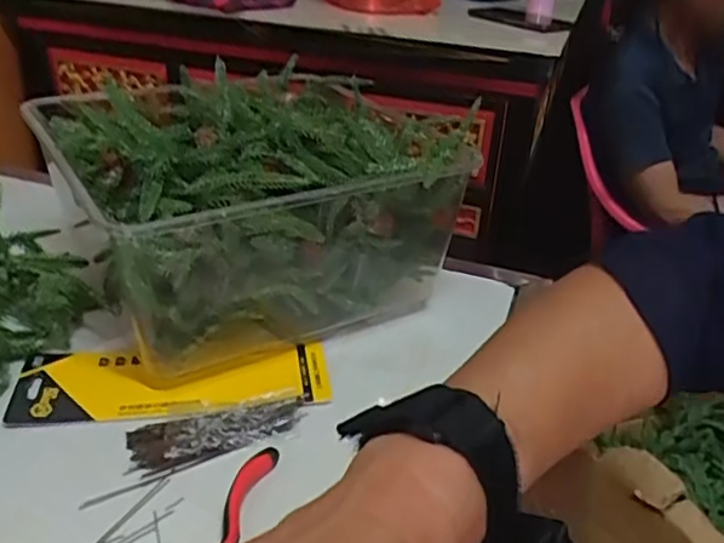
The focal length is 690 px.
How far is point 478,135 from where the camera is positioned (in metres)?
1.08

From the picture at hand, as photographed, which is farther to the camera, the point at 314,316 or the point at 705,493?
the point at 705,493

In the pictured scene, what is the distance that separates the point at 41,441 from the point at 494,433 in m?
0.34

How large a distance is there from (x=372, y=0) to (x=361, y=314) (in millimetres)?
684

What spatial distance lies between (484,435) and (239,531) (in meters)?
0.22

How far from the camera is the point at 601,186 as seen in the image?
1484 mm

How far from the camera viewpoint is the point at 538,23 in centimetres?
100.0

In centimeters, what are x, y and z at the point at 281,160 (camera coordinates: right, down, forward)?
(-5.8, -8.0, 49.5)

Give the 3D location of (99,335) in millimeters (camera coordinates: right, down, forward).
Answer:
(-215, 52, 564)

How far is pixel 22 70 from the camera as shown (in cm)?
120.4

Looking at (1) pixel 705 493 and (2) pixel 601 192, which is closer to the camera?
(1) pixel 705 493

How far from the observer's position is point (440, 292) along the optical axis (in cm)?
64.2

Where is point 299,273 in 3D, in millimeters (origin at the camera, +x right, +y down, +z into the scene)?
(-47, 1, 516)

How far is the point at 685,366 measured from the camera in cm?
28.8

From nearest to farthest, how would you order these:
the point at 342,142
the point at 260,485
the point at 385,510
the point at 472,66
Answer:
the point at 385,510 < the point at 260,485 < the point at 342,142 < the point at 472,66

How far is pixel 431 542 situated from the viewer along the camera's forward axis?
200 millimetres

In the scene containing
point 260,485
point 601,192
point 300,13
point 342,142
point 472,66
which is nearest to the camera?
point 260,485

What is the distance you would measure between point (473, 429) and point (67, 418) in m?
0.34

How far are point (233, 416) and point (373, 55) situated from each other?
2.228ft

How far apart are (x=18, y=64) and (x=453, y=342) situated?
1.00m

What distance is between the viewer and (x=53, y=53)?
1183mm

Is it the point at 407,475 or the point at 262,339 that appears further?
the point at 262,339

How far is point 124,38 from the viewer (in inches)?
44.34
